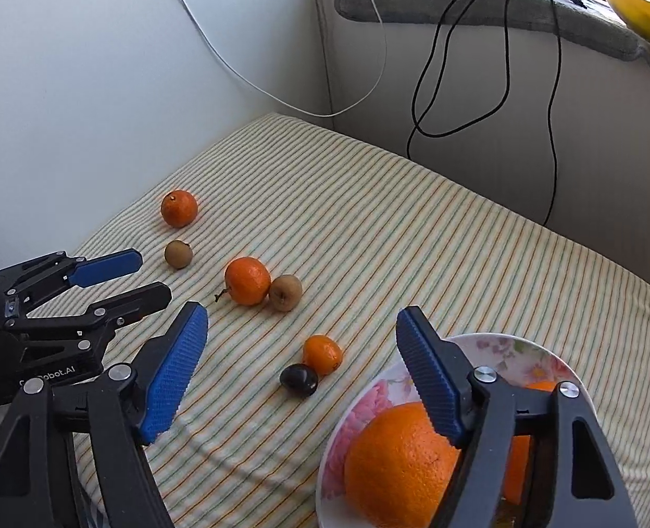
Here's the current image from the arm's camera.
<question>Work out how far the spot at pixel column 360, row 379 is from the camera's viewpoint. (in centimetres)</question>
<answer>20.6 cm</answer>
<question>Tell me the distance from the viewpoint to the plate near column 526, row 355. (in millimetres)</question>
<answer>171 mm</answer>
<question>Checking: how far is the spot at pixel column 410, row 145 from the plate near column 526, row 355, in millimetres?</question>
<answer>354 mm</answer>
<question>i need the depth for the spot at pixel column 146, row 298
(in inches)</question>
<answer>6.8 in</answer>
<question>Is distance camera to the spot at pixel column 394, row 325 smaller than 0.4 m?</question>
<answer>Yes</answer>
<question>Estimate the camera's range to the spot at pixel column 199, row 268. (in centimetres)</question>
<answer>27.4 cm</answer>
